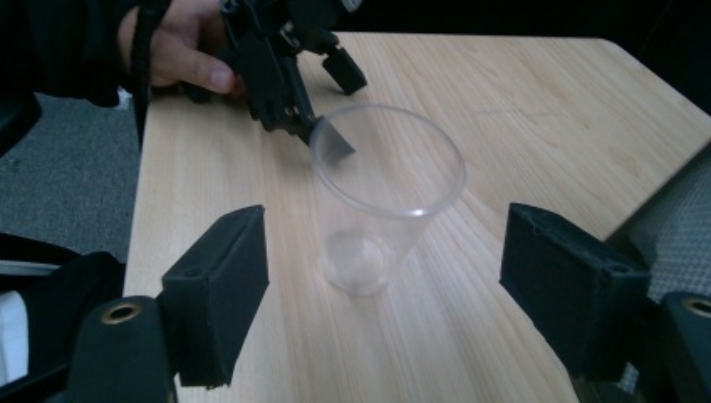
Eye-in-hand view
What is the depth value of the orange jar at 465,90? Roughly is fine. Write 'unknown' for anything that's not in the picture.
unknown

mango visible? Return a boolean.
false

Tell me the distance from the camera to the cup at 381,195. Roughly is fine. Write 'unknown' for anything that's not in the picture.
203mm

